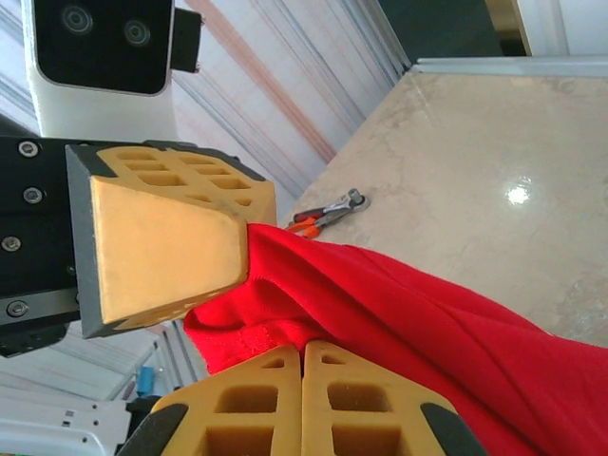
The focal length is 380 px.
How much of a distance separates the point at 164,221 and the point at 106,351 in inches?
31.30

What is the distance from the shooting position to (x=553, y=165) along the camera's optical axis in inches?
18.05

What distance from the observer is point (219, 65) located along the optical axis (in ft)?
2.172

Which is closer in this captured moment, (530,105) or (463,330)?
(463,330)

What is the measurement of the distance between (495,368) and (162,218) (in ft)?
0.286

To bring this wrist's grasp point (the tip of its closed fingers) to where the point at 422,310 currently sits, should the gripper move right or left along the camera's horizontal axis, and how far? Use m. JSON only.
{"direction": "right", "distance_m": 0.028}

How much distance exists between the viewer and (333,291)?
90 millimetres

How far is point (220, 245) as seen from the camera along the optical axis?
0.268ft

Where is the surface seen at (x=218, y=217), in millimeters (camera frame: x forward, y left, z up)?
(81, 18, 2)

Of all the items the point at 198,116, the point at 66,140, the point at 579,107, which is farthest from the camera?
the point at 198,116

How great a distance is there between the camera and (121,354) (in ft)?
2.497

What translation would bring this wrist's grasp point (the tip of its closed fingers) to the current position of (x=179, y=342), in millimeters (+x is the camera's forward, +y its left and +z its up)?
(642, 243, -196)

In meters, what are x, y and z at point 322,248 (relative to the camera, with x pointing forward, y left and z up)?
(0.089, -0.005, -0.005)

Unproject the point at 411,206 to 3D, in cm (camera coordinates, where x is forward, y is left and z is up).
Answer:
(56.5, -16.6, 2.9)

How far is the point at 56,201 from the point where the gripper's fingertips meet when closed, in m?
0.097

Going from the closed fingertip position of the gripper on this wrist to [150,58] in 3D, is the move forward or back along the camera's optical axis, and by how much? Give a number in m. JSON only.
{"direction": "forward", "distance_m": 0.044}

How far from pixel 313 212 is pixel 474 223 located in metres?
0.278

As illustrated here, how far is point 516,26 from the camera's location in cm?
63.4

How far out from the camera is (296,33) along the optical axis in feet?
2.312

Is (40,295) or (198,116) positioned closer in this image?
(40,295)

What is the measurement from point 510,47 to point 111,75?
0.753m

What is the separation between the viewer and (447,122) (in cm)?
61.9

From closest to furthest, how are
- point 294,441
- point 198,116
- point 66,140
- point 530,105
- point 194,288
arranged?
point 294,441
point 194,288
point 66,140
point 530,105
point 198,116

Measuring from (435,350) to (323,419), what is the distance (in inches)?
1.66

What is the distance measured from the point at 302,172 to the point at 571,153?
1.614 ft

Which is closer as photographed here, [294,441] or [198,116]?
[294,441]

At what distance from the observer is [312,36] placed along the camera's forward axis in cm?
72.0
